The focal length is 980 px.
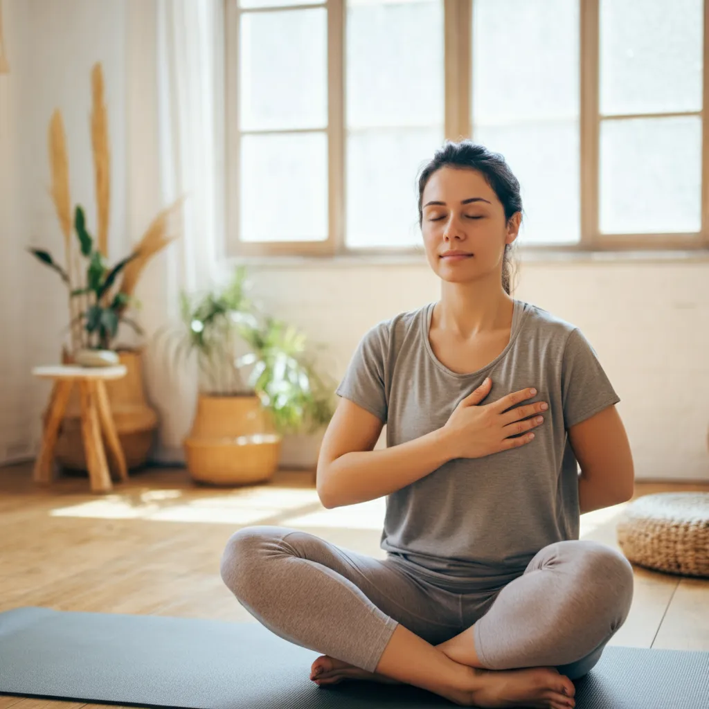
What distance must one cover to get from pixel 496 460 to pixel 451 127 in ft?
9.16

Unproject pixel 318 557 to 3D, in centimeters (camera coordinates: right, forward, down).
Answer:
(-6, 155, 32)

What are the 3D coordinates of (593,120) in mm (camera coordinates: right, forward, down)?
(960, 3926, -940)

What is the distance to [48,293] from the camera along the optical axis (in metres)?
4.48

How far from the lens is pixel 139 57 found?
163 inches

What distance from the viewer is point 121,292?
4.09m

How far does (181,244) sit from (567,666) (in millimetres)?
2968

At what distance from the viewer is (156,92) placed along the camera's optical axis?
4.14 m

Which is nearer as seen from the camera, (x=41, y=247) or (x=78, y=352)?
(x=78, y=352)

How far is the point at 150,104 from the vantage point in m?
4.15

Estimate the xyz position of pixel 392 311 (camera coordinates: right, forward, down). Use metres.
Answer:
(0.16, 4.11, -0.18)

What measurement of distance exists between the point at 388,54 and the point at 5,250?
6.22ft

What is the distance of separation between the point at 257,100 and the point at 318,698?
3262mm

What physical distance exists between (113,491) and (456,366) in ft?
7.92

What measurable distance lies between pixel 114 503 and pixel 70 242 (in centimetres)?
143

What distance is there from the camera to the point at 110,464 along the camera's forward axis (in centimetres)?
402

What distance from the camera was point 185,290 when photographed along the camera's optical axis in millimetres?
4094

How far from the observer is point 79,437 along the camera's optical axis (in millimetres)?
3992

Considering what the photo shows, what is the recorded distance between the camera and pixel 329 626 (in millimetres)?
1479
